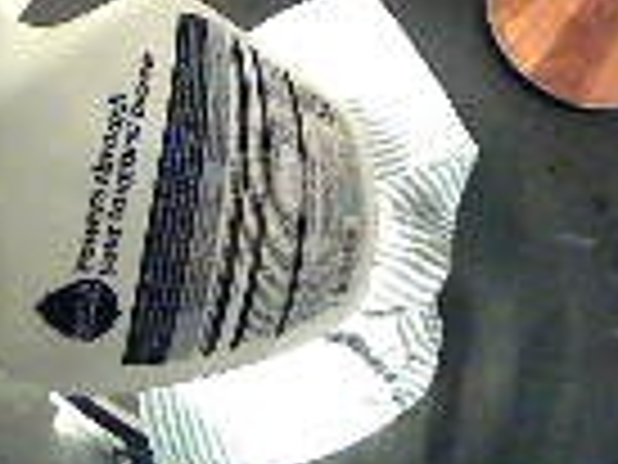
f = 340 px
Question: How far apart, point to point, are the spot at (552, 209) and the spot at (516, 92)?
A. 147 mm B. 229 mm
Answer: A. 147 mm

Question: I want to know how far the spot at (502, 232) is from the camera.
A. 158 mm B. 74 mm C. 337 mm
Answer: C. 337 mm

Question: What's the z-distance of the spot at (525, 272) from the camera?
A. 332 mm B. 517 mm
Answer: A. 332 mm

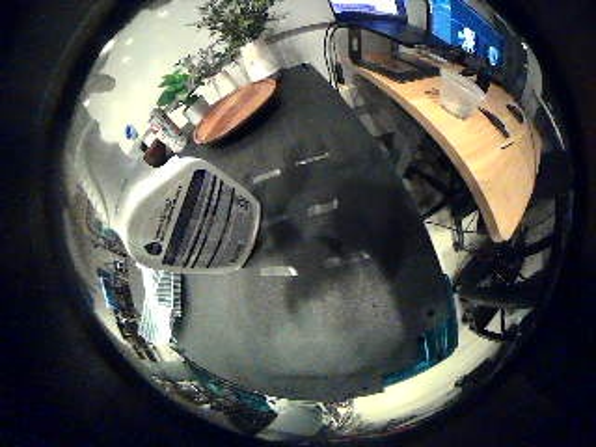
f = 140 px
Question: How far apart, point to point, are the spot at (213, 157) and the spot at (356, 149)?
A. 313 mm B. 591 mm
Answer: A. 313 mm

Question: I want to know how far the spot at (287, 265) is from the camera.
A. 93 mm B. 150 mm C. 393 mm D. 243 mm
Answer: B. 150 mm

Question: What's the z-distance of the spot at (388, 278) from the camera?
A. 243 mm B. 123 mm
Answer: B. 123 mm

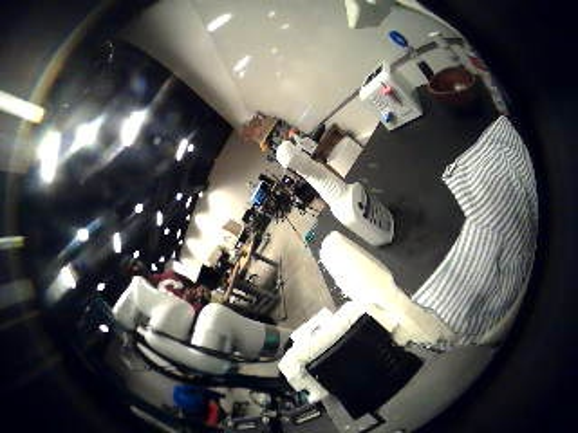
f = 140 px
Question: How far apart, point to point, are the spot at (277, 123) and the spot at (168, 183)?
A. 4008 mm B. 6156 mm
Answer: A. 4008 mm

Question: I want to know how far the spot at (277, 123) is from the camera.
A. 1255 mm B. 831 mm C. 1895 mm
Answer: C. 1895 mm

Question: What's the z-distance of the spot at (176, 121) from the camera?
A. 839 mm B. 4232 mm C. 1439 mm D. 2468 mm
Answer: D. 2468 mm

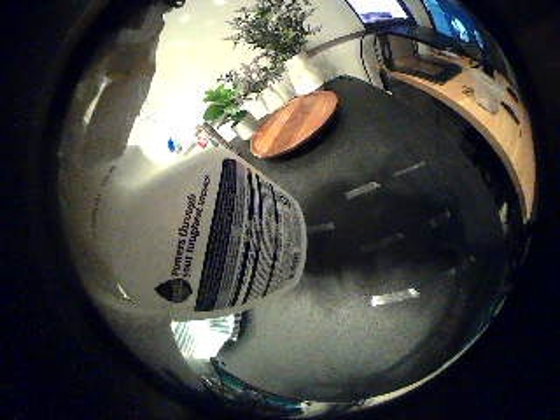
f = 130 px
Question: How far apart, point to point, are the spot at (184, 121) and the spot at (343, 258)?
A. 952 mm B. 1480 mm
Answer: A. 952 mm

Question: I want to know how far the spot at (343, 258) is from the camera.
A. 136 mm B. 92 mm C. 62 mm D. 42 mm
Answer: A. 136 mm

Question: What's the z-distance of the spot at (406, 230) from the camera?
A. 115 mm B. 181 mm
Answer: A. 115 mm

